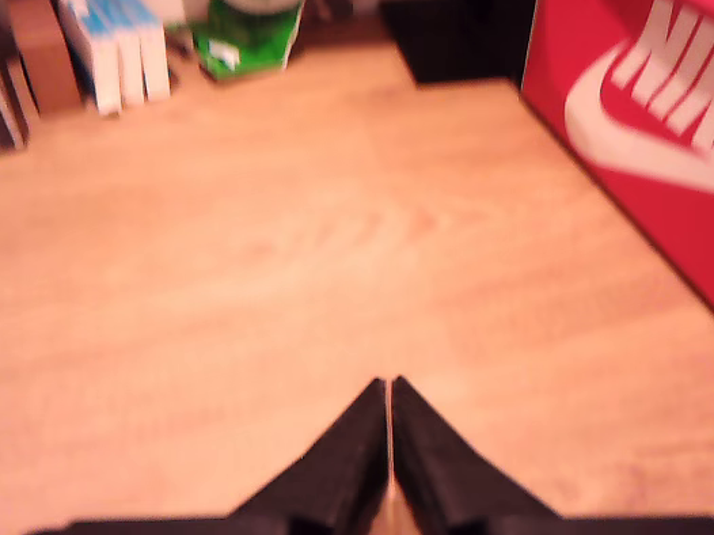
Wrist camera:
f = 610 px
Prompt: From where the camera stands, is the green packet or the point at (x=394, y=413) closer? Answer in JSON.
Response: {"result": "point at (x=394, y=413)"}

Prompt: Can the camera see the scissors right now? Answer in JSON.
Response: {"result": false}

